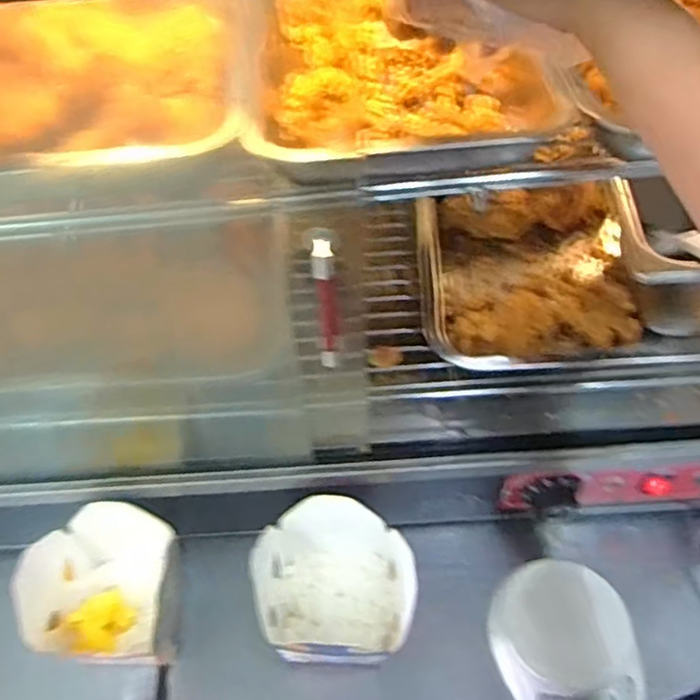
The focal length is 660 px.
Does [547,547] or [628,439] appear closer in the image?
[628,439]

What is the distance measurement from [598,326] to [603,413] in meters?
0.087

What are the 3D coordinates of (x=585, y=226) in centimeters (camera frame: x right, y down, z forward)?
(23.7, -12.5, 67.1)

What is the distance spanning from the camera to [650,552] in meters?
0.665

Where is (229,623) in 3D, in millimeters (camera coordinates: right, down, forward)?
(-118, 269, 648)

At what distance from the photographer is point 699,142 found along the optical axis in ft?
1.021

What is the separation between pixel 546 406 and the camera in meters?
0.594

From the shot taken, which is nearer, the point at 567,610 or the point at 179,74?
the point at 179,74

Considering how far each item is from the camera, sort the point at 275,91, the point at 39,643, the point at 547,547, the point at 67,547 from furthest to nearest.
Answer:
the point at 547,547 → the point at 67,547 → the point at 39,643 → the point at 275,91

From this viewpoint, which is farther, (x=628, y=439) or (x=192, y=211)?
(x=628, y=439)

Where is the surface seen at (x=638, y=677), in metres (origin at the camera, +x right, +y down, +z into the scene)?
(0.241, 0.273, 0.560)

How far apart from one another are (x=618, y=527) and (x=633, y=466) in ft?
0.317

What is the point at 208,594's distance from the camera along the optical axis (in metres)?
0.648

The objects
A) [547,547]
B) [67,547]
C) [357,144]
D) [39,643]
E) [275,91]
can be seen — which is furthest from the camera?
[547,547]

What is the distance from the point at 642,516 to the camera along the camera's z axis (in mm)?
663

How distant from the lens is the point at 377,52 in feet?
1.791

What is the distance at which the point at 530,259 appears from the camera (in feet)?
2.119

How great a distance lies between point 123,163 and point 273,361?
0.219 m

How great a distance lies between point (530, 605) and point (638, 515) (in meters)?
0.161

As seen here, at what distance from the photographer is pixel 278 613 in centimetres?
57.8

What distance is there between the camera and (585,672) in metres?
0.562

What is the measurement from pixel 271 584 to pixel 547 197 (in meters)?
0.439

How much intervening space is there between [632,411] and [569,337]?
10.2 cm
